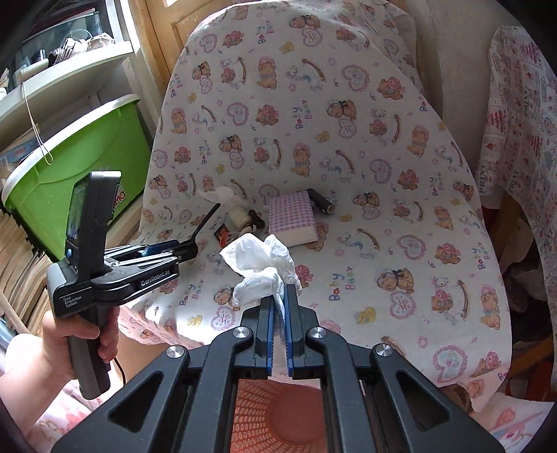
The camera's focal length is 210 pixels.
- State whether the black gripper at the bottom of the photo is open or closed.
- The gripper looks closed.
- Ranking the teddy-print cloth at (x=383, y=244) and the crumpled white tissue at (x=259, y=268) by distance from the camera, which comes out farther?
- The teddy-print cloth is deeper.
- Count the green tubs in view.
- One green tub
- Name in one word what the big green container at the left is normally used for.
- Storage
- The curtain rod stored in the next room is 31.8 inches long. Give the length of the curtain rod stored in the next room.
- The curtain rod is 31.8 inches long.
